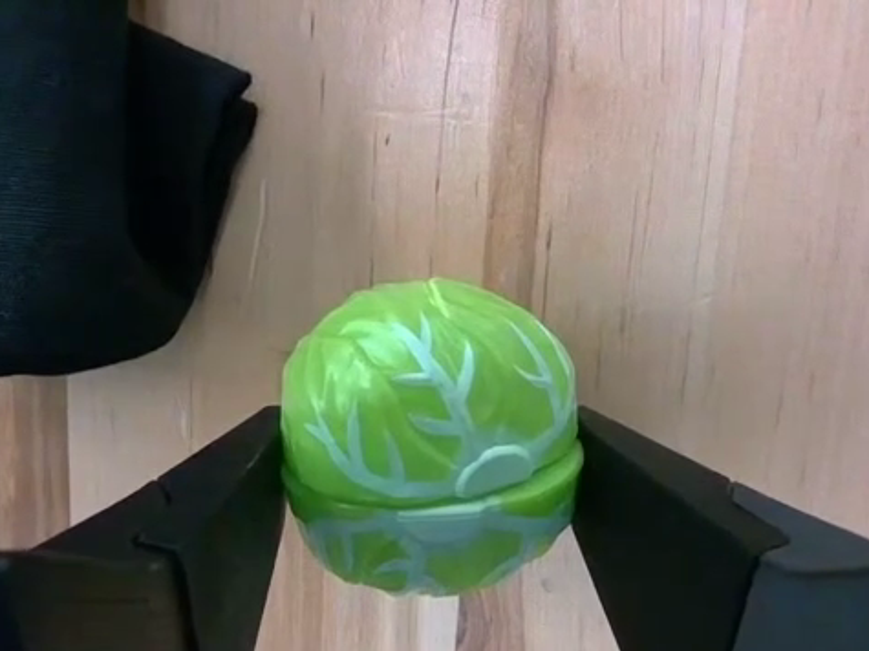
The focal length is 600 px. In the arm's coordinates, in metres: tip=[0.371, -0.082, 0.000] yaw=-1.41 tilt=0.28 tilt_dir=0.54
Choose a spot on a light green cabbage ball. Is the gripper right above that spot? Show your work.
Light green cabbage ball: at (429, 436)
Spot straight below the gripper: (435, 438)
Error right in the picture: about -0.001 m
Error up in the picture: about 0.009 m
Picture right, in the arm's axes = (cos(yaw), sin(yaw)) = (cos(-1.41), sin(-1.41)) = (0.160, -0.987)
Picture up, in the arm's axes = (-sin(yaw), cos(yaw)) = (0.987, 0.160)
Move = error right * picture right + error up * picture up = -0.001 * (0.160, -0.987) + 0.009 * (0.987, 0.160) = (0.009, 0.002) m
Target = tip + move = (0.371, -0.082) + (0.009, 0.002) = (0.380, -0.080) m
Distance to move = sqrt(0.009^2 + 0.002^2) = 0.009 m
Lined up (within 0.02 m)? 0.009 < 0.02, so yes
